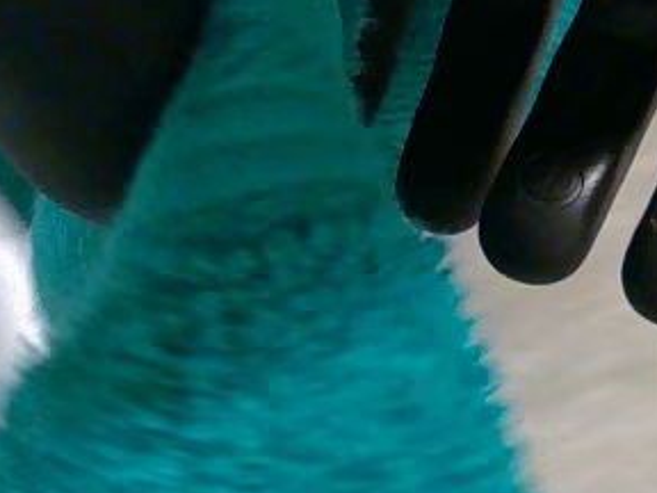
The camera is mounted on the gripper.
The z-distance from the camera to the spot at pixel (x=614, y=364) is 53 centimeters.
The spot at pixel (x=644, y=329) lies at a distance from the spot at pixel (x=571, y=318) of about 4 centimeters.
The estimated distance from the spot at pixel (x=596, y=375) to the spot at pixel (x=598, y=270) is 7 centimeters.
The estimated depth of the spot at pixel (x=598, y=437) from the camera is 53 centimeters.
